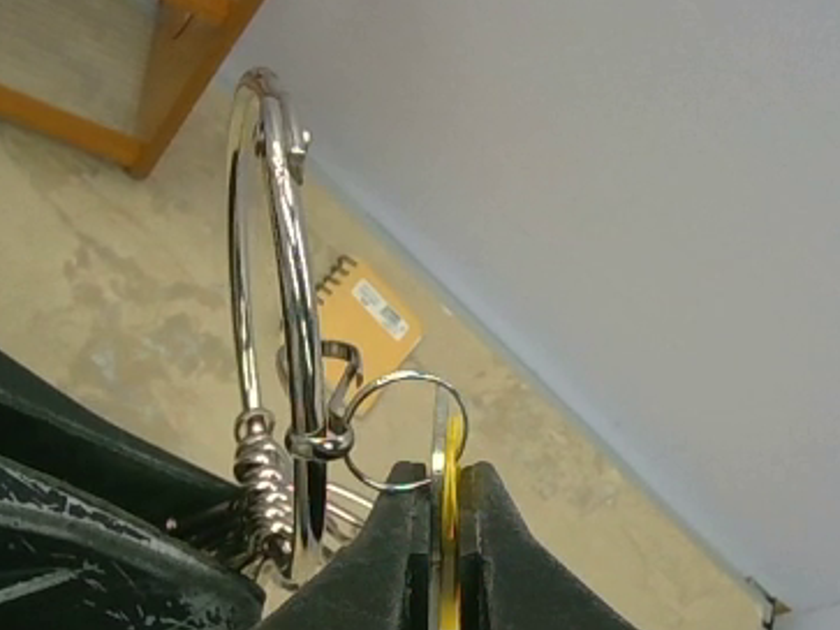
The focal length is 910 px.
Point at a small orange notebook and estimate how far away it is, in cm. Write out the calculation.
Position in the image: (362, 313)
Endpoints: (325, 279), (403, 361)
Apparent size = √((403 - 325)² + (361 - 279)²) = 113 px
True size ≈ 8.2 cm
Distance from the camera = focal length × true size / apparent size = 910 × 8.2 / 113 = 66.0 cm
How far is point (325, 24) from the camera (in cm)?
65.6
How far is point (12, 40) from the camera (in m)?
0.586
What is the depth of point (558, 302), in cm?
73.9
